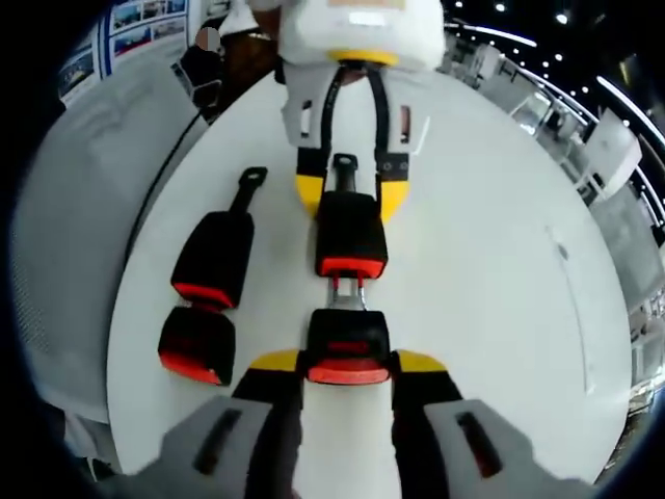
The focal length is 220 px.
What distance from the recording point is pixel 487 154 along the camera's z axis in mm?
345

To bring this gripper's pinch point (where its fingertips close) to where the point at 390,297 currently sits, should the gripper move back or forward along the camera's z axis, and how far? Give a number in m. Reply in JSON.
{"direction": "forward", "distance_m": 0.041}

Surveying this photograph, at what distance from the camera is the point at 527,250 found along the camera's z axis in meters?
0.220

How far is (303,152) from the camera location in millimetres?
139

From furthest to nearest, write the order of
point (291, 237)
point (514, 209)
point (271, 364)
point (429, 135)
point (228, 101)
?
point (228, 101) → point (429, 135) → point (514, 209) → point (291, 237) → point (271, 364)

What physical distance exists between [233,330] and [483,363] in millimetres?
199

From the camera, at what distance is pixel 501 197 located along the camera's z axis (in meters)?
0.269

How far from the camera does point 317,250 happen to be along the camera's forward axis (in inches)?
5.97

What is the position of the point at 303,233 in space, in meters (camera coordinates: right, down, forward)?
(-0.031, -0.019, 0.188)

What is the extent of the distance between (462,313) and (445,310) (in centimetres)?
1.9

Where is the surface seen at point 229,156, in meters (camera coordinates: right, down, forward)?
(-0.141, -0.126, 0.235)

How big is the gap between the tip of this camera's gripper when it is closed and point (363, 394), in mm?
35

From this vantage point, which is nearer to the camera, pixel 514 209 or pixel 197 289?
pixel 197 289

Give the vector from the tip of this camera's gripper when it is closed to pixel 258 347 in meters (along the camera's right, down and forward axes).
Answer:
(-0.060, 0.002, 0.010)

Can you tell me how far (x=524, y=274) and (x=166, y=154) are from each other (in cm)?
49.1

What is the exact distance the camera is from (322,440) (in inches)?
4.22

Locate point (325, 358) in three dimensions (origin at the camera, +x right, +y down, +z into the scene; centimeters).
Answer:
(-0.8, 5.5, 10.8)

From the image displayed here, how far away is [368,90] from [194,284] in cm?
54.9

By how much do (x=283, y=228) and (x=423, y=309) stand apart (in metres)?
0.137

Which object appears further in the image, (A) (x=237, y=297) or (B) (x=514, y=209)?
(B) (x=514, y=209)

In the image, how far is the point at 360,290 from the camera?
154mm

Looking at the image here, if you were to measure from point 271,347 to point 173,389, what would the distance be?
0.091m

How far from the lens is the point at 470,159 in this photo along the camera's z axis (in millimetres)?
310

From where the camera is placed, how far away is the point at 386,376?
11.0 cm

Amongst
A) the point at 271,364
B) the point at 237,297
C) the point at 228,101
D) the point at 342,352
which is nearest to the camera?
the point at 271,364

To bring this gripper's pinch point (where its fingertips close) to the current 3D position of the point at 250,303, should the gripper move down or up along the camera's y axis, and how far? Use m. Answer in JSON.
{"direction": "up", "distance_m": 0.026}
